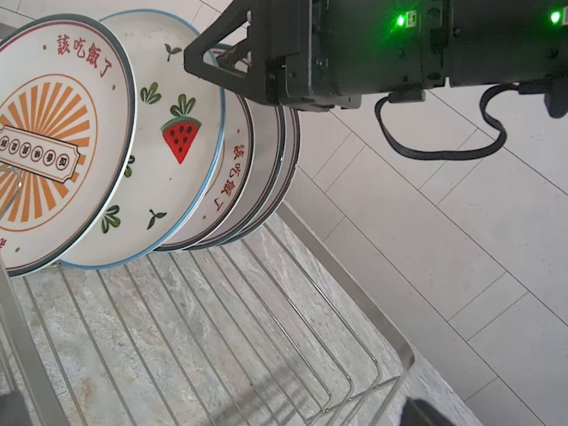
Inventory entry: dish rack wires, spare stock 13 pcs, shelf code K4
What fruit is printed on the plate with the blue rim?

A red watermelon slice

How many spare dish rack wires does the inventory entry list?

13 pcs

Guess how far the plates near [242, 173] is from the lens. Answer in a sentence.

The depth is 35.9 centimetres.

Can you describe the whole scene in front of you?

Several decorated plates stand on edge in a metal wire rack, on the left side of my view. The rack rests on a mottled grey surface, with pale floor tiles beyond it. Black robotic equipment with a looped cable reaches in from the upper right.

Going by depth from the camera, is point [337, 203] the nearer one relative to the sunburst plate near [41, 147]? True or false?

false

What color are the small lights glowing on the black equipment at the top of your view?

The small lights are glowing green.

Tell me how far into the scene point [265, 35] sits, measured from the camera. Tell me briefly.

About 21.7 centimetres from the camera.

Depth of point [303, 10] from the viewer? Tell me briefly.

Roughly 19.7 centimetres from the viewpoint.

